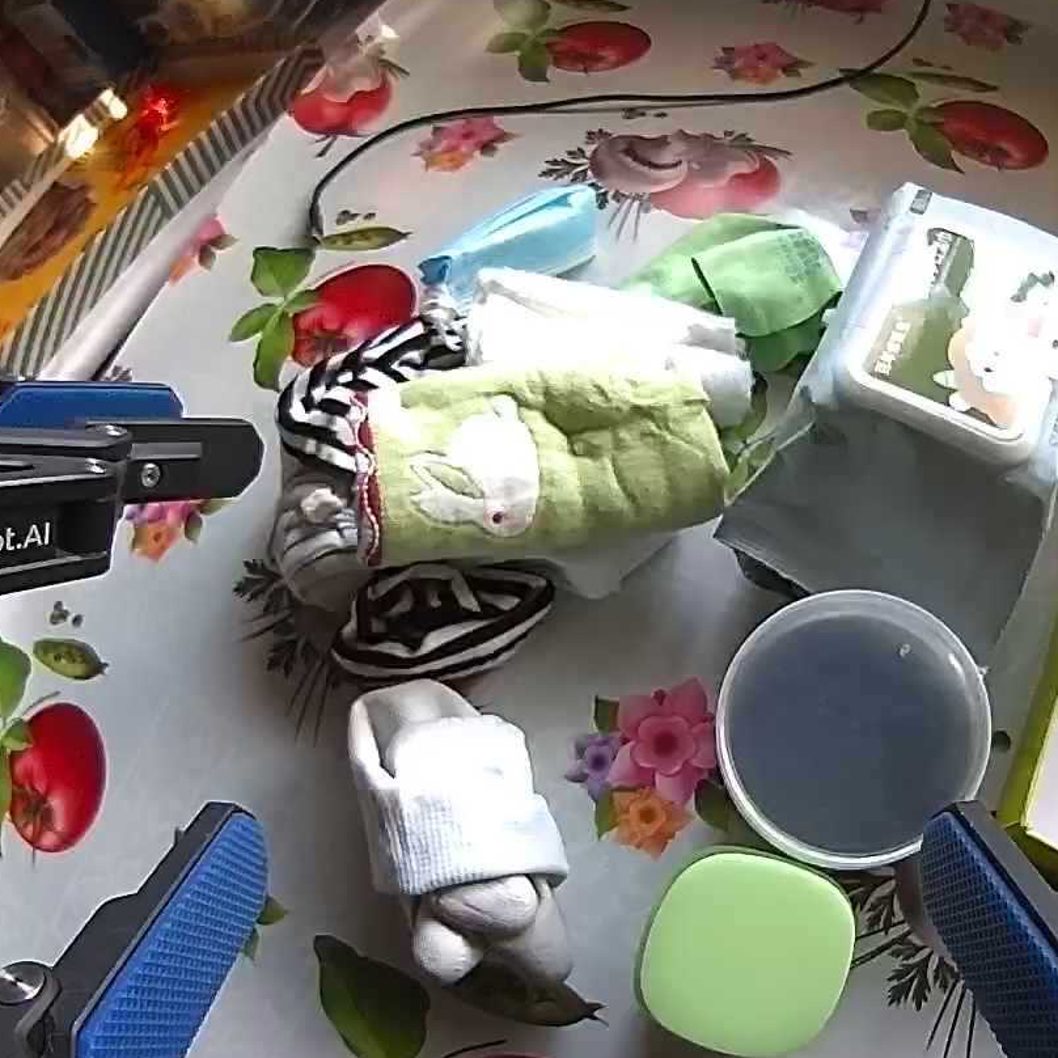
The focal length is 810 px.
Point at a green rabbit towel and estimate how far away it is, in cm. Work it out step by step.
Position in the image: (496, 461)
Edge pixels: (359, 470), (720, 450)
Apparent size = √((720 - 359)² + (470 - 450)²) = 362 px
Actual size ≈ 10.6 cm
Depth = focal length · actual size / apparent size = 810 · 10.6 / 362 = 23.7 cm
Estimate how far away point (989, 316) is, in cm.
22.2
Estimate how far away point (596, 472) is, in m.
0.235
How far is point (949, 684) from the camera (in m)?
0.187
